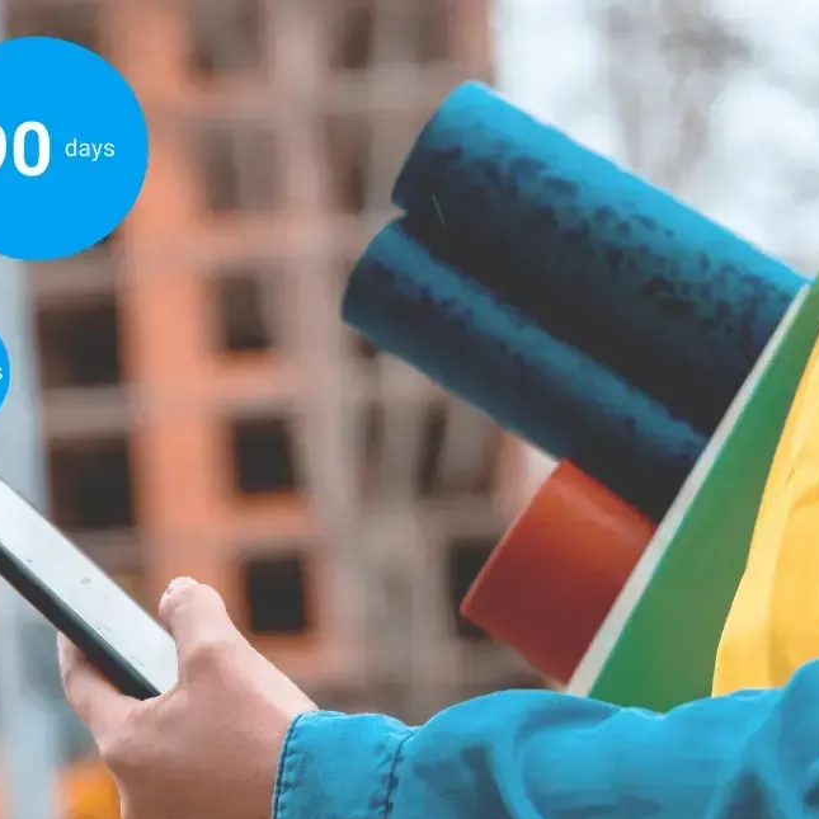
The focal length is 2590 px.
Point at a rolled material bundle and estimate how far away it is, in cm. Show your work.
Location: (594, 254)
Opposite edges: (419, 141), (757, 356)
Size in the image = sqrt((757 - 419)**2 + (356 - 141)**2) = 401 px
True size ~ 21.0 cm
Depth = focal length * true size / size in the image = 2590 * 21.0 / 401 = 135.6 cm
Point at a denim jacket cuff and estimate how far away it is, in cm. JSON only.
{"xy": [338, 815], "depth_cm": 101.2}
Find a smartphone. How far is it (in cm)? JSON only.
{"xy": [53, 577], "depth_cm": 124.3}
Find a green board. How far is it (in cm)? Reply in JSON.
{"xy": [704, 536], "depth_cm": 124.5}
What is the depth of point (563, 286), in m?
1.37
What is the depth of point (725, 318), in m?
1.35
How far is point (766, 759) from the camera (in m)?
0.95
